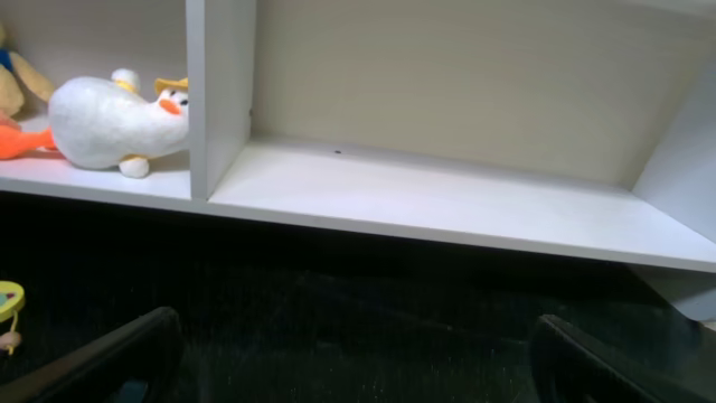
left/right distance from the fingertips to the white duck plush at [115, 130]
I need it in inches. left: 7.8
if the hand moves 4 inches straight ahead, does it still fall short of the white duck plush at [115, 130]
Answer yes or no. Yes
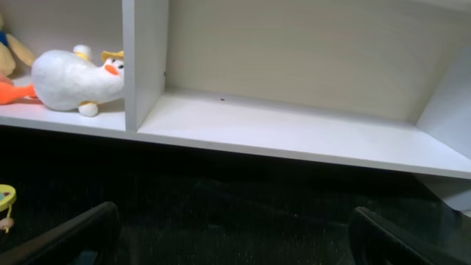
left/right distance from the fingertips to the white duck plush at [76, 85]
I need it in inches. left: 7.8
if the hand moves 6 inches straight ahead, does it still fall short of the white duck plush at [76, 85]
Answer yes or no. Yes
